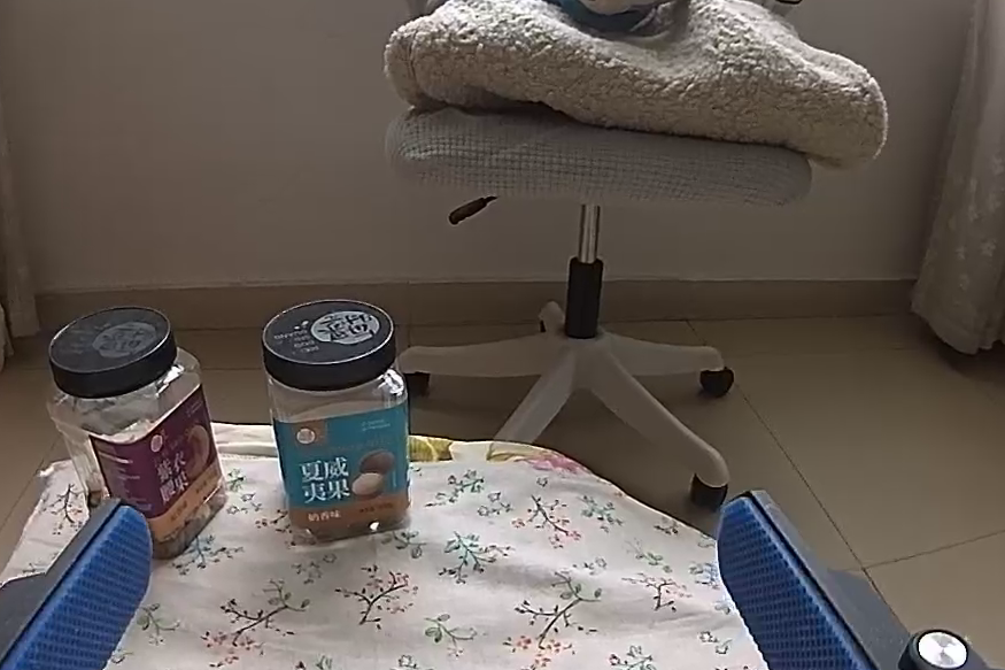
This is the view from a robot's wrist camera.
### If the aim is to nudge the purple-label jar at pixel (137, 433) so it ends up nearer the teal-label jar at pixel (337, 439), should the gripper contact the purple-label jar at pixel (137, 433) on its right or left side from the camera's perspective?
left

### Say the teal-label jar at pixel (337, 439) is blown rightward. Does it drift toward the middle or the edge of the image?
the middle

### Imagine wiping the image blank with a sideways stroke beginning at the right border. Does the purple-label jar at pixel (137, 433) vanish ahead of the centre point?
no

